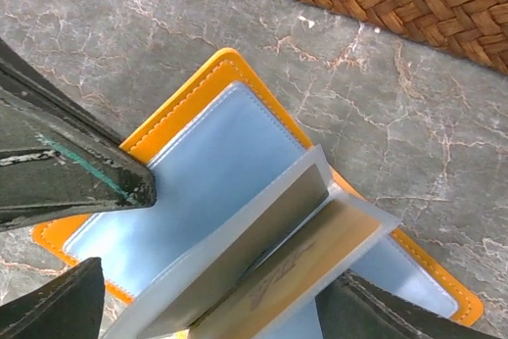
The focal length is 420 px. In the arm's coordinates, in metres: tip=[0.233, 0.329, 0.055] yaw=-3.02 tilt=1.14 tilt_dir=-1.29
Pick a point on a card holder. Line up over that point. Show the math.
Card holder: pixel (187, 191)
Spot straight below the gripper: (243, 276)
Gap right in the picture ≈ -0.006 m
Gap up in the picture ≈ 0.027 m
Picture right, in the arm's axes = (cos(yaw), sin(yaw)) = (cos(-3.02), sin(-3.02)) = (-0.993, -0.121)
Picture up, in the arm's axes = (-sin(yaw), cos(yaw)) = (0.121, -0.993)
Move = gap right * picture right + gap up * picture up = -0.006 * (-0.993, -0.121) + 0.027 * (0.121, -0.993) = (0.009, -0.026) m
Goal = tip + move = (0.233, 0.329) + (0.009, -0.026) = (0.242, 0.303) m
Distance to move = sqrt(0.009^2 + (-0.026)^2) = 0.028 m
Already lined up (within 0.02 m)? 0.028 >= 0.02, so no
